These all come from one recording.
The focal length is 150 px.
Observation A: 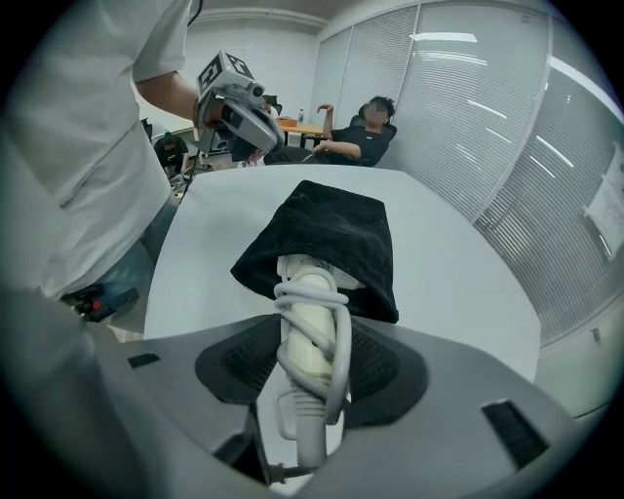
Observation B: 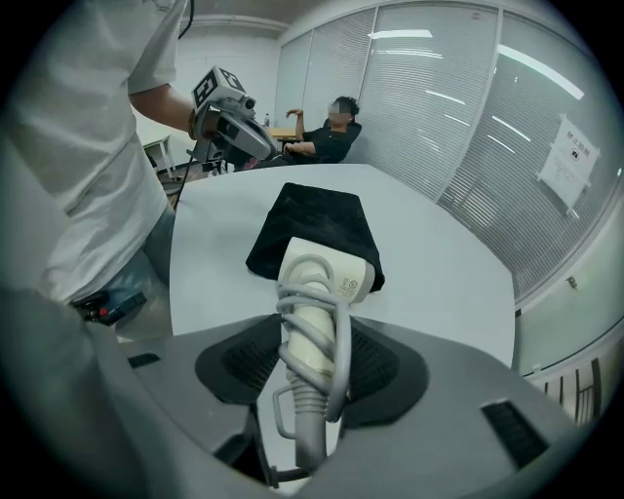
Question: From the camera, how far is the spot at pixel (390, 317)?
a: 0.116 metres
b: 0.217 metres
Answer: b

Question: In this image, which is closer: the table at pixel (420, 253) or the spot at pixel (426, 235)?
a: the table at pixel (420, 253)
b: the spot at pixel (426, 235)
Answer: a

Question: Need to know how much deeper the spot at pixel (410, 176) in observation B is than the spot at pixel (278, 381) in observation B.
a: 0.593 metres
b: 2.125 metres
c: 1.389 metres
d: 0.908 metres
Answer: d

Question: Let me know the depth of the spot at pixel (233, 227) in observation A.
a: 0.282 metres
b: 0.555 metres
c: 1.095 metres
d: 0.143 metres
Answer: a

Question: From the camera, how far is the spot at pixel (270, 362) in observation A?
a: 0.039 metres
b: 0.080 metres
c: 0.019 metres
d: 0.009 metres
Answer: b

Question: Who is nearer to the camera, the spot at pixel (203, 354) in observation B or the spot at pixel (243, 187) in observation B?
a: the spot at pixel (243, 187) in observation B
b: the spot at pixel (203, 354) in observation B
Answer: b

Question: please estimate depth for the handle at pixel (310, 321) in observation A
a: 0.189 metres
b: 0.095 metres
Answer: b

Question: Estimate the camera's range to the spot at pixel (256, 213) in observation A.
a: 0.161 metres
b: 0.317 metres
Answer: b

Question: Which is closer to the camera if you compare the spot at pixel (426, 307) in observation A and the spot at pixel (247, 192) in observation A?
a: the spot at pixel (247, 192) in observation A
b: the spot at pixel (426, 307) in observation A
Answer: b

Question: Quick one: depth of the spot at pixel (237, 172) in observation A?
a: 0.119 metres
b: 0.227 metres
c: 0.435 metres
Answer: c

